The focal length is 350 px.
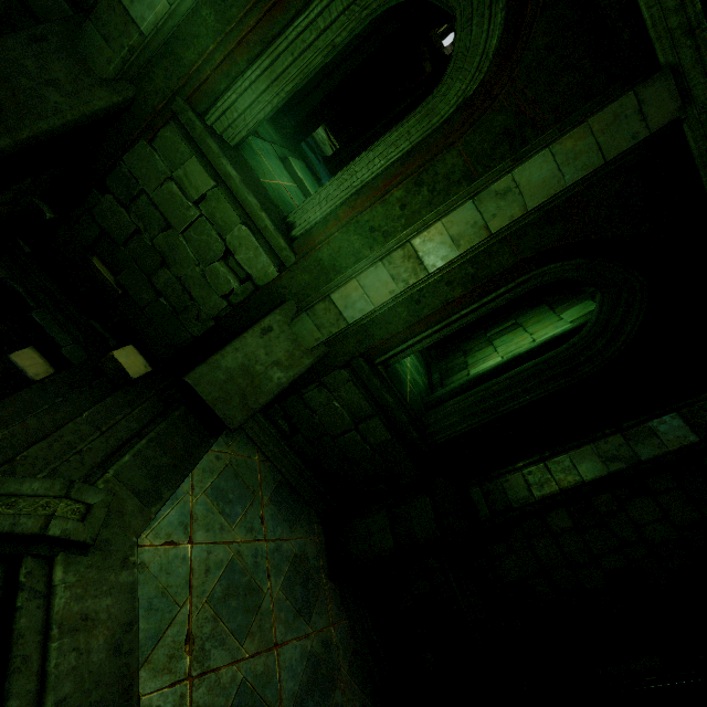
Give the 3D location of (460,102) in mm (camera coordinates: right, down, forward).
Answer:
(1253, -2955, 4156)

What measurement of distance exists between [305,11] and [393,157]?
5.99 feet

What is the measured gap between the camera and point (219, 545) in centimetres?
439

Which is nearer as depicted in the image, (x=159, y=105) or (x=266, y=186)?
(x=159, y=105)

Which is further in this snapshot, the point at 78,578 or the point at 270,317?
the point at 270,317

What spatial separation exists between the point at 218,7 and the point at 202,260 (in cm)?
282

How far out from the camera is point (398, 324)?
495cm

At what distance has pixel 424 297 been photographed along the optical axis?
4754 mm

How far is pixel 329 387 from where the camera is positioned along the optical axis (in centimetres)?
566

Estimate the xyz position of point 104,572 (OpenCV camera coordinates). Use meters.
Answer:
(-2.32, 2.04, 3.29)

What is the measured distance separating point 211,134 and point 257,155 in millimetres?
1381

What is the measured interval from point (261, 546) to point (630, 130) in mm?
6555

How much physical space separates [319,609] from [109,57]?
7.59 metres

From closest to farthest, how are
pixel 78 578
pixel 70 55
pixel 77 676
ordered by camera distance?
pixel 77 676 → pixel 78 578 → pixel 70 55

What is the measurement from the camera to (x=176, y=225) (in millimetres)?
4887

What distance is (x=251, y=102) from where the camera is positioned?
460 centimetres

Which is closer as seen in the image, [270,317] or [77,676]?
[77,676]

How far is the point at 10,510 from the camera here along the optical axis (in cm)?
301

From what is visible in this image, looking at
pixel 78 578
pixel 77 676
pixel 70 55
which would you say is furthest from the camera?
pixel 70 55

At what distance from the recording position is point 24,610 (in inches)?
110

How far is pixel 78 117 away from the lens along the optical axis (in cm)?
407

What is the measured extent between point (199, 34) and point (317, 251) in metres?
2.66

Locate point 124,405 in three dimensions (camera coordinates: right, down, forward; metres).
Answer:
(-3.11, 0.71, 4.79)
